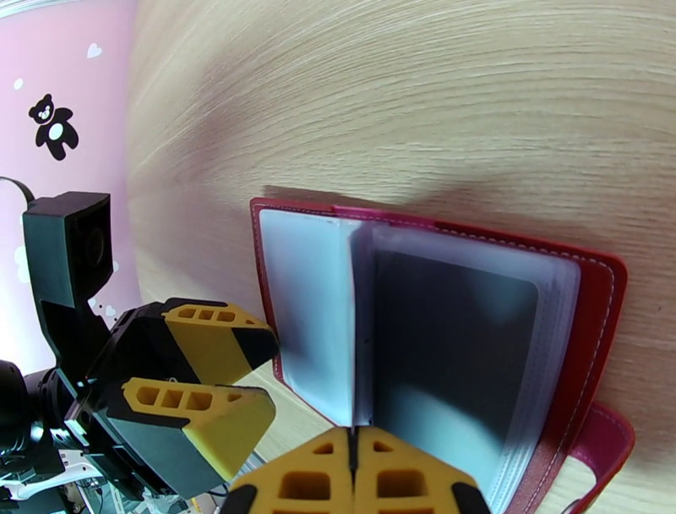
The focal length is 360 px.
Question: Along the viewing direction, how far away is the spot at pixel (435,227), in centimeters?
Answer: Roughly 10.3 cm.

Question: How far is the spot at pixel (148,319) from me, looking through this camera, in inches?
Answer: The camera is 6.7 in from the spot at pixel (148,319).

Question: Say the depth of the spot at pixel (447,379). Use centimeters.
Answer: It's about 10.2 cm away.

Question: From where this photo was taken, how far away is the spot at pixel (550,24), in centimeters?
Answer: It's 6.2 cm away.

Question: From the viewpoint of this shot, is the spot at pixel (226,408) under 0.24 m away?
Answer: Yes.

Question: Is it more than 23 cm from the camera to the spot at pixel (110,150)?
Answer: Yes.

